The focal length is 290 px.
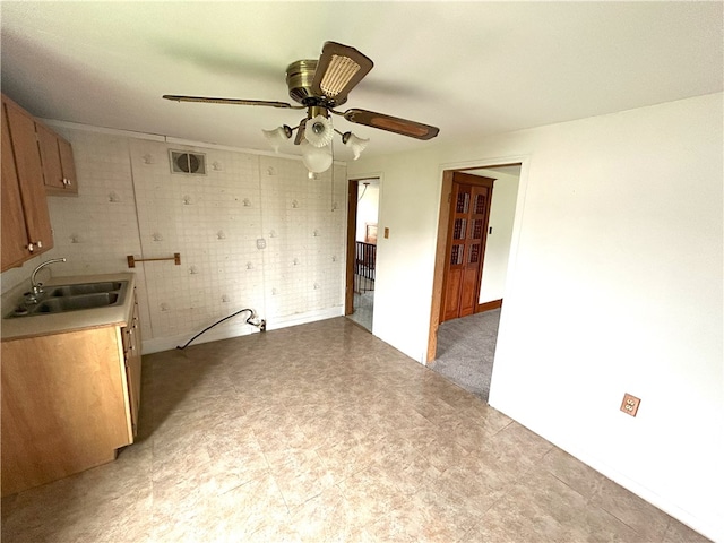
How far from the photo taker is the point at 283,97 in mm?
1713

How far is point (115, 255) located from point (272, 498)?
2.65 meters

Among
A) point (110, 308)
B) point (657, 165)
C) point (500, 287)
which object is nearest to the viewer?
point (657, 165)

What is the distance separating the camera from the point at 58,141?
2115mm

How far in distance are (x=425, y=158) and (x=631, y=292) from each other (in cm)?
196

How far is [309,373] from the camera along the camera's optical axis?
2885 millimetres

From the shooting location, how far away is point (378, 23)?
0.99 m

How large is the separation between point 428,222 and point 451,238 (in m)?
1.02

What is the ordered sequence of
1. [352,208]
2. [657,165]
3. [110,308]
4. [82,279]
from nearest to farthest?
[657,165] → [110,308] → [82,279] → [352,208]

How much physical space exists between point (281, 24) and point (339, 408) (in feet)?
8.00

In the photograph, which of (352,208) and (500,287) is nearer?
(352,208)

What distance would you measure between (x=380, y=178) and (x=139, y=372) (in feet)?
9.90

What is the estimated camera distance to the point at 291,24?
1.02 meters

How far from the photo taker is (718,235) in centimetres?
141

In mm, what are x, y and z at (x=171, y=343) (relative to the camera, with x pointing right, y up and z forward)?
(-2143, -808, 3246)

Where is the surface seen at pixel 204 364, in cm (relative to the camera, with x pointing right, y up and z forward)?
(-162, -96, 297)

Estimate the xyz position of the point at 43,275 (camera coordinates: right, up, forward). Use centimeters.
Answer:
(-261, -3, 237)

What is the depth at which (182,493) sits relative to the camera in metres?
1.64

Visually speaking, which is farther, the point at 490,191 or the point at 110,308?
the point at 490,191

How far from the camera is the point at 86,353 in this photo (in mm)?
1657

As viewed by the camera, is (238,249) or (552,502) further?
(238,249)

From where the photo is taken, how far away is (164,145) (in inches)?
113

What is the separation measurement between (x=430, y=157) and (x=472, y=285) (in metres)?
2.39
